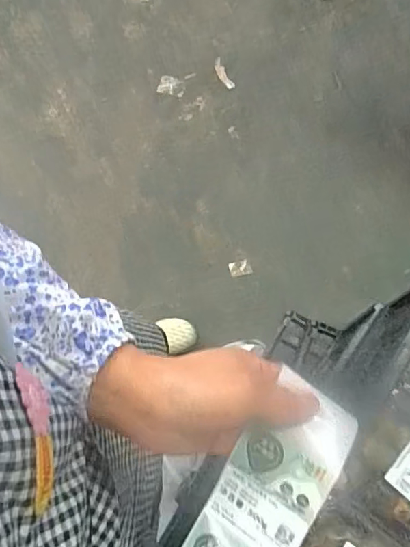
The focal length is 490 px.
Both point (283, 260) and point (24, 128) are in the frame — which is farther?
point (24, 128)

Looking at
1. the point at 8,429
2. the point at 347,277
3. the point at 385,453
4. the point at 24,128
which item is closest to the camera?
the point at 8,429

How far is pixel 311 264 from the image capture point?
1.445 metres

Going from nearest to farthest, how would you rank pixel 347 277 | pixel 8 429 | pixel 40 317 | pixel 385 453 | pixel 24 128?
1. pixel 8 429
2. pixel 40 317
3. pixel 385 453
4. pixel 347 277
5. pixel 24 128

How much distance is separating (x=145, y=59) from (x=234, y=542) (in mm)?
1719

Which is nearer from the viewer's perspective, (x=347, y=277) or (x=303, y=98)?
(x=347, y=277)

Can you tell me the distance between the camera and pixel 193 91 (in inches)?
66.09

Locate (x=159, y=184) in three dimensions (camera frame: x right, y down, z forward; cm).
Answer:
(-14.2, -27.7, 149.4)

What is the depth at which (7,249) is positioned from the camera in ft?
1.094

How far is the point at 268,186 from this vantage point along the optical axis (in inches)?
61.81

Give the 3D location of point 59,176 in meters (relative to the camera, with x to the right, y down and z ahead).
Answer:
(-0.470, -0.316, 1.540)

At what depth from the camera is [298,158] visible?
161.9 cm

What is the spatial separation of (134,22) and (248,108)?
62.0 centimetres

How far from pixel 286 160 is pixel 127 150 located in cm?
52.2

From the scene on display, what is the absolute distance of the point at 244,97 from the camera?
1.659 m

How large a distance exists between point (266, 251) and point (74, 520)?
1215 millimetres

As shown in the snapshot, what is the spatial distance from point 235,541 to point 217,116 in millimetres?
1473

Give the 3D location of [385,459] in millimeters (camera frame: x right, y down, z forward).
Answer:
(202, 209, 590)

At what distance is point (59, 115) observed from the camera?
1624 millimetres

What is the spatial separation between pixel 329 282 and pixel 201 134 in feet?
2.072

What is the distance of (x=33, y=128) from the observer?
1615 mm

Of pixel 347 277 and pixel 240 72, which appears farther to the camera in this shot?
pixel 240 72

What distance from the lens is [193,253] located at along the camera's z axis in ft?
4.698
